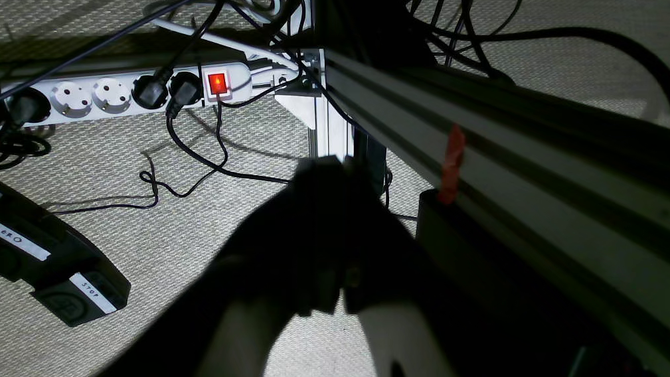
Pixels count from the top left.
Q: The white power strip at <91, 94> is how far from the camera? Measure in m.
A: It's 0.423 m away.
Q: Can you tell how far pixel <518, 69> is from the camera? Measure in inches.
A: The depth is 26.2 in.
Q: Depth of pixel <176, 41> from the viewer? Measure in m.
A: Roughly 0.460 m from the viewpoint.
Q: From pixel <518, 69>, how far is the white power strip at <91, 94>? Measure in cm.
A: I'd say 67.9 cm.
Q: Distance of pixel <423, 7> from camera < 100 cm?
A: Yes.
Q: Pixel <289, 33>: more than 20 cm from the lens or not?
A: Yes.
